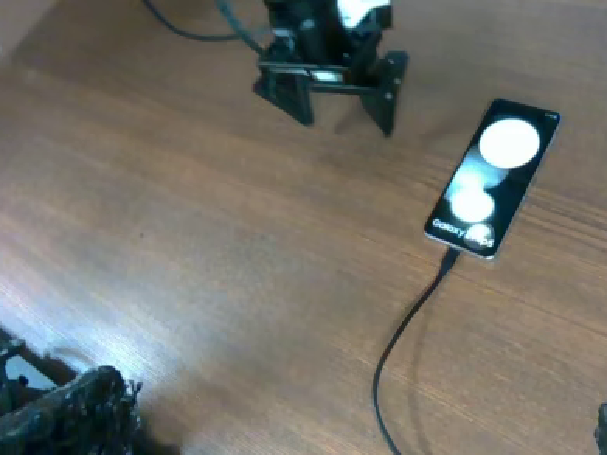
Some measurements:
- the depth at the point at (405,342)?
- About 42.5cm.
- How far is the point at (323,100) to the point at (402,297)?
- About 26.2cm.
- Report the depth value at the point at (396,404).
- About 40.6cm.
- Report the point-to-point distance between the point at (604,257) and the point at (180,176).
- About 46.0cm.
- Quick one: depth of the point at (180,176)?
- About 61.5cm.
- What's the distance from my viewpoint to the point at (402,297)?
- About 44.3cm.
